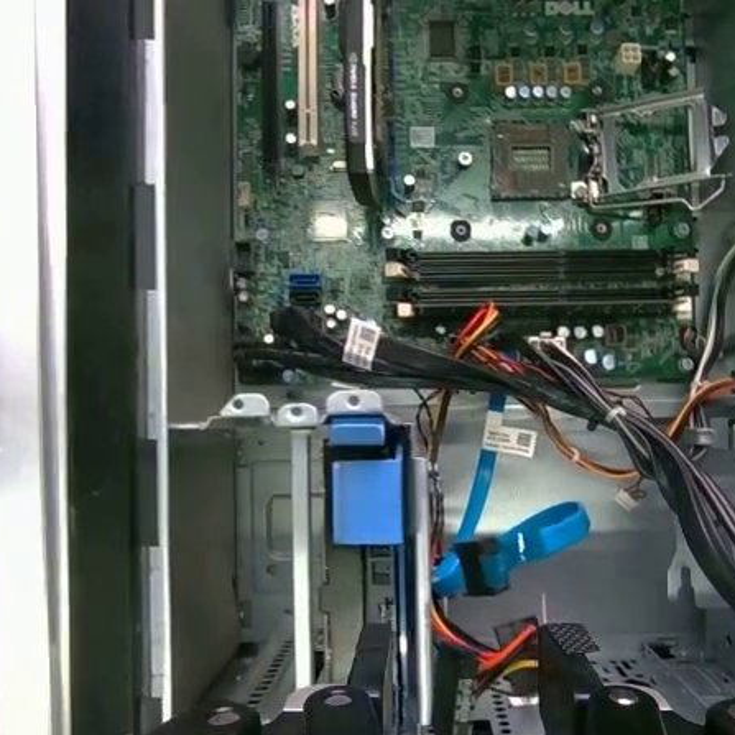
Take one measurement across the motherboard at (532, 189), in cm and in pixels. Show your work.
Actual size: about 24.2 cm
Opposite edges: (238, 188), (705, 191)
Apparent size = sqrt((705 - 238)^2 + (191 - 188)^2) = 467 px
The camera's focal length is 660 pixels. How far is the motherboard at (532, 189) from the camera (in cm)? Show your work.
Distance from the camera = focal length * actual size / apparent size = 660 * 24.2 / 467 = 34.2 cm
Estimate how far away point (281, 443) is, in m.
0.36
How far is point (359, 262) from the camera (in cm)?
34.6
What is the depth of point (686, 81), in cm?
34.9
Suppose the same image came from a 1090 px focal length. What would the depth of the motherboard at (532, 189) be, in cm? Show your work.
Distance from the camera = focal length * actual size / apparent size = 1090 * 24.2 / 467 = 56.5 cm
